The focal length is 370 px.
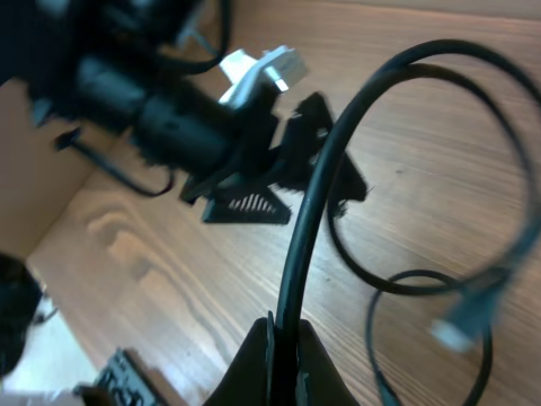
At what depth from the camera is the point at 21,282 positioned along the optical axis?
1991 millimetres

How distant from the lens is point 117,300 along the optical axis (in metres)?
0.64

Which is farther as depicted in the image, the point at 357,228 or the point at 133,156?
the point at 133,156

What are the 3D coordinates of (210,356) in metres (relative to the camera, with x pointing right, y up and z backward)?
(-0.084, -0.215, -0.513)

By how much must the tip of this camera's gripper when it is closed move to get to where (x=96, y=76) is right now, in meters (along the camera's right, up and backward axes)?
(-0.100, 0.105, -0.112)

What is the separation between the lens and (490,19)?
0.54 meters

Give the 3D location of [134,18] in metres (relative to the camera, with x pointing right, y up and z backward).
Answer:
(-0.079, 0.108, -0.215)

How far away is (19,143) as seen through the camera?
2.388 ft

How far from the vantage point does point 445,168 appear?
47.4 centimetres

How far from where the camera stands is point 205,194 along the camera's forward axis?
0.961 ft

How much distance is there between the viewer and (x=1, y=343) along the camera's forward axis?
5.997 ft

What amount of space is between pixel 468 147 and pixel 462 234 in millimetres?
123

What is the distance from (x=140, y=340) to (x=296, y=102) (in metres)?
0.47

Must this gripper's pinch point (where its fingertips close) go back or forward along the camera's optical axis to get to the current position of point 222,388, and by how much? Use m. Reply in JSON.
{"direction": "back", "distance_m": 0.034}

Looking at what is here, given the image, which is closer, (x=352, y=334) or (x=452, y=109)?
(x=352, y=334)

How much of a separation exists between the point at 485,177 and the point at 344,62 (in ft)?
1.06

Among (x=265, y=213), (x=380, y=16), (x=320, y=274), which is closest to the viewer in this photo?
(x=265, y=213)

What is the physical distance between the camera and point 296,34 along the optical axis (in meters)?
0.73

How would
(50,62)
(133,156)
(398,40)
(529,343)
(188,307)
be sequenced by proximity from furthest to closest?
(133,156) > (398,40) > (188,307) > (529,343) > (50,62)

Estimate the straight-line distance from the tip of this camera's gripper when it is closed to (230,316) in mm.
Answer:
452

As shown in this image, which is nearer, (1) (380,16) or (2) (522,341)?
(2) (522,341)

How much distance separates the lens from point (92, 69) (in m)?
0.20

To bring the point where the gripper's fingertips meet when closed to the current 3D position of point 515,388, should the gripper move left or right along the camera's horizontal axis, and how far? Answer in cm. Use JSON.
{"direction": "right", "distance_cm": 23.7}

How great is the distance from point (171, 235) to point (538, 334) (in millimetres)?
534

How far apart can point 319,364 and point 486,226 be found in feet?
1.41

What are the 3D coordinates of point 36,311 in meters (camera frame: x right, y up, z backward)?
(-1.228, -0.572, -1.953)

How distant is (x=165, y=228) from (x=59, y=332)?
4.998ft
